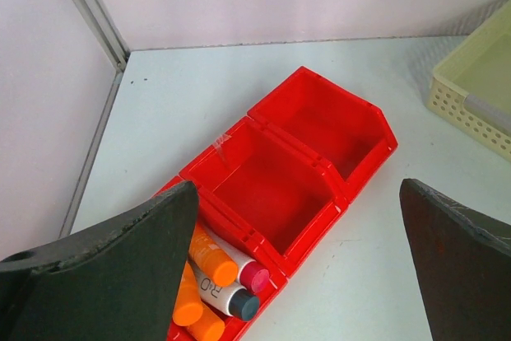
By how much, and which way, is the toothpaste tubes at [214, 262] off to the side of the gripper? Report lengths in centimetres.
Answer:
8.7 cm to the left.
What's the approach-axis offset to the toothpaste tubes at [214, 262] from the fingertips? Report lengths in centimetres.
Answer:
5.9 cm.
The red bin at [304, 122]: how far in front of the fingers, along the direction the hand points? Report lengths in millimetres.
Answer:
314 mm.
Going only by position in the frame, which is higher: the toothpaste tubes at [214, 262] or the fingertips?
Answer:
The fingertips.
